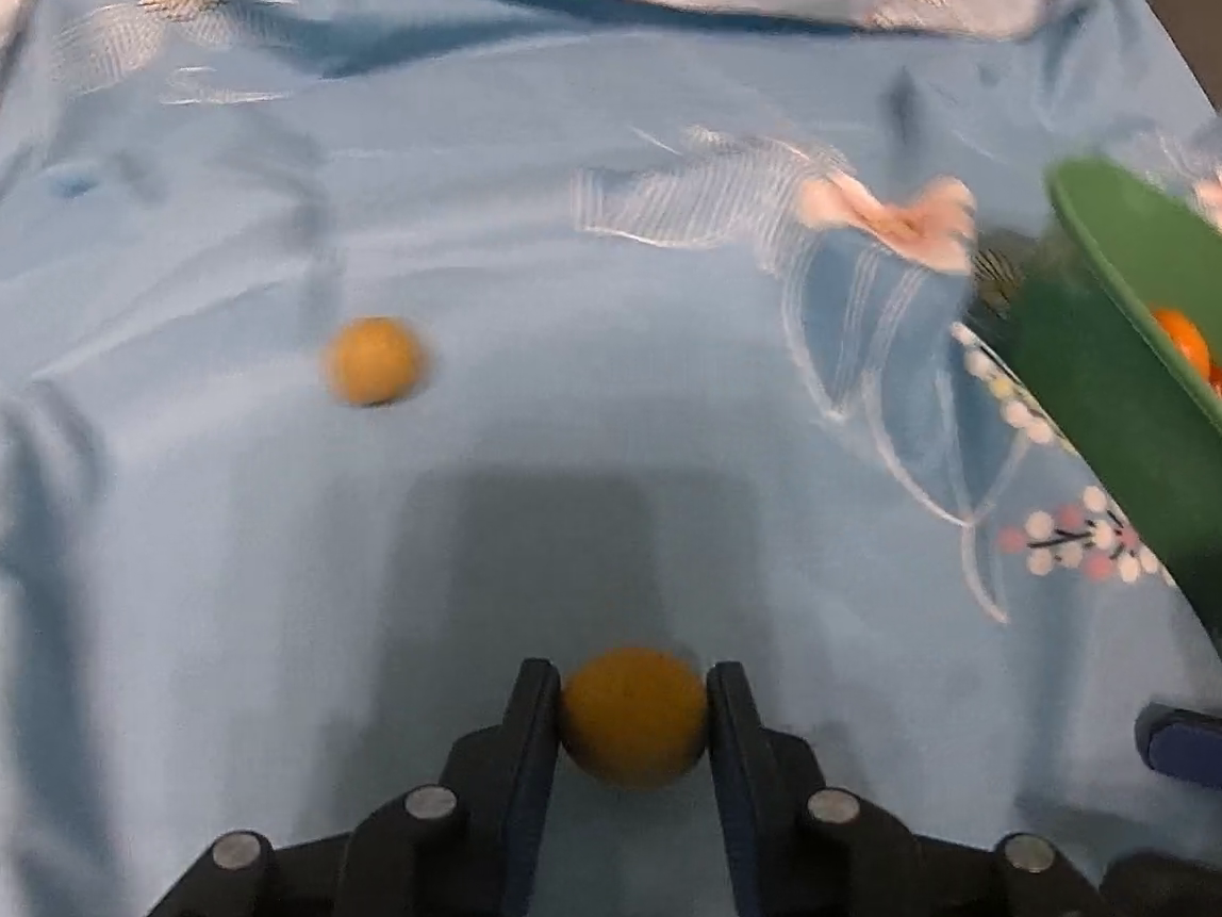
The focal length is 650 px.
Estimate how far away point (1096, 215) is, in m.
0.20
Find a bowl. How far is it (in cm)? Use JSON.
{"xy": [1128, 416], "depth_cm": 13.8}
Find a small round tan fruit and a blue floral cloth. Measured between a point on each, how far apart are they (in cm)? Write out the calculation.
Small round tan fruit: pixel (632, 719), depth ~ 10.2 cm
Blue floral cloth: pixel (531, 269), depth ~ 18.7 cm
Difference across the image ~ 11.2 cm
Depth difference = 18.7 - 10.2 = 8.5 cm
Straight-line distance = sqrt(difference across the image**2 + depth difference**2) = sqrt(11.2**2 + 8.5**2) = 14.1 cm
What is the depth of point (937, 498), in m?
0.18
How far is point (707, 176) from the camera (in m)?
0.21
